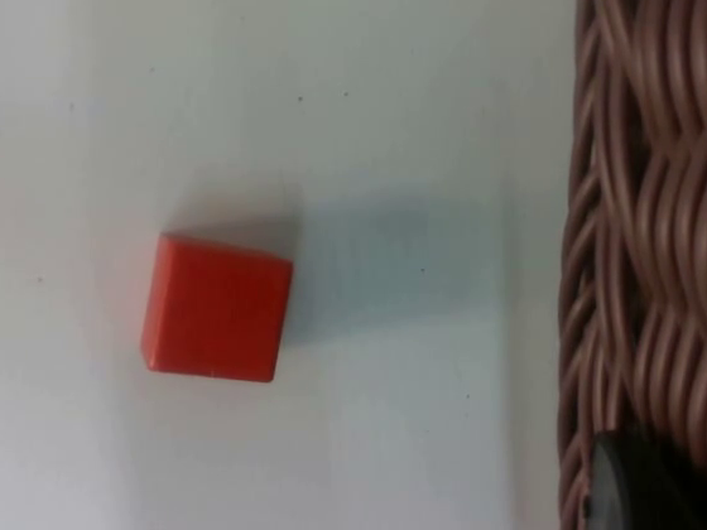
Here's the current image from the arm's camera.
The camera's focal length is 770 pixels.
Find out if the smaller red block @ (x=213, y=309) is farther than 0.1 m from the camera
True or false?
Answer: true
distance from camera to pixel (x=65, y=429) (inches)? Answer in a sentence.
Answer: Looking through the camera, pixel (x=65, y=429) is about 7.6 in away.
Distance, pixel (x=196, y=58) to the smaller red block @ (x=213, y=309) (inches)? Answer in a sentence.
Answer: The actual distance between pixel (x=196, y=58) and the smaller red block @ (x=213, y=309) is close to 2.5 in.
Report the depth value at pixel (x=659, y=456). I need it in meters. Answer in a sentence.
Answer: Pixel (x=659, y=456) is at a depth of 0.130 m.
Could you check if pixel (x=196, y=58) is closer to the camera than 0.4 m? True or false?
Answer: true
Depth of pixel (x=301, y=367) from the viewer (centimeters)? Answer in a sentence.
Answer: From the lens, pixel (x=301, y=367) is about 21.3 cm away.
